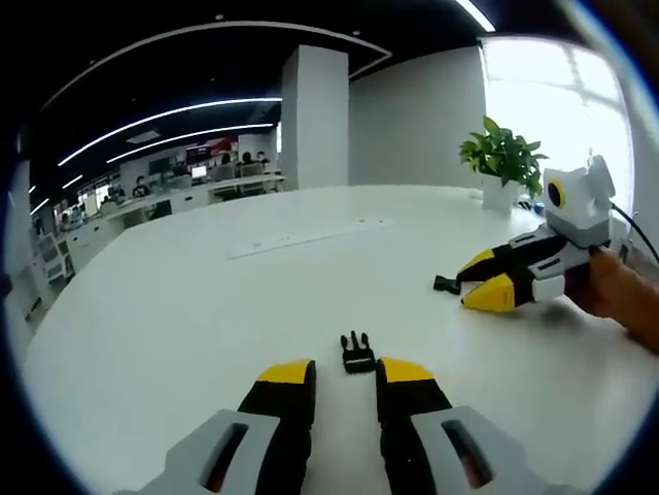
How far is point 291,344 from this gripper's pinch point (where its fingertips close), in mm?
33

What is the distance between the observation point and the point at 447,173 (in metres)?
2.171

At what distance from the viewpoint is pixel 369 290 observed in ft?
0.651

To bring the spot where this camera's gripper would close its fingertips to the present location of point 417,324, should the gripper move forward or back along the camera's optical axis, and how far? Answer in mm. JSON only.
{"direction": "forward", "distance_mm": 30}

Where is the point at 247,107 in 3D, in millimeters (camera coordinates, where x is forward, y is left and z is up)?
(3925, 2135, 3492)

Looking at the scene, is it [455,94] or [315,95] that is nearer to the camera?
[455,94]

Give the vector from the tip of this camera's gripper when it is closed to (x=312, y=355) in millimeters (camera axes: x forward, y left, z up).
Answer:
(5, 14, -13)

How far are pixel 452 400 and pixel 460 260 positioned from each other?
0.205 m

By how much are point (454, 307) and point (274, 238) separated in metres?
0.263

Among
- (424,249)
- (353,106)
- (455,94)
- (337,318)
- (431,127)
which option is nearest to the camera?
(337,318)

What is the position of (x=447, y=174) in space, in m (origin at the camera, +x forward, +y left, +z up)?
(2.175, -1.269, 0.943)

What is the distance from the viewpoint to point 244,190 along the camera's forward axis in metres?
2.593

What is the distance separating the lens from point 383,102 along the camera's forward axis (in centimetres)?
267.2

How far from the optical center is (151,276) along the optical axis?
210 mm

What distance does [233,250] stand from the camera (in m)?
0.288

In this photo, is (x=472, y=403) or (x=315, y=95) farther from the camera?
(x=315, y=95)

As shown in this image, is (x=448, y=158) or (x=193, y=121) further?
(x=193, y=121)

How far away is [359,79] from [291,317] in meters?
4.207

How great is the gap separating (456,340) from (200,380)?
0.578 feet

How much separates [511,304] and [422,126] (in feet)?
9.413

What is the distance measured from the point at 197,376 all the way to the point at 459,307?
210mm

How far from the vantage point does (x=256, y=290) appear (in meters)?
0.197

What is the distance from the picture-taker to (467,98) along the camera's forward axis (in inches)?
63.00

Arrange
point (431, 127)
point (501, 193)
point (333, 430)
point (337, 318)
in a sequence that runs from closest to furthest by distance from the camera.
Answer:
point (333, 430) < point (337, 318) < point (501, 193) < point (431, 127)

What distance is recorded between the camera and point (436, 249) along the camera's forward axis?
0.288 m

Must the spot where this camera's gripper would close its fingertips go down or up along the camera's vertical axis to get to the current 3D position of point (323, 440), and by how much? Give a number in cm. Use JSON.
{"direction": "down", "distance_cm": 3.6}

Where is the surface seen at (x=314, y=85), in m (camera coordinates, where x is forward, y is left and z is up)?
(2.126, 0.300, 2.171)
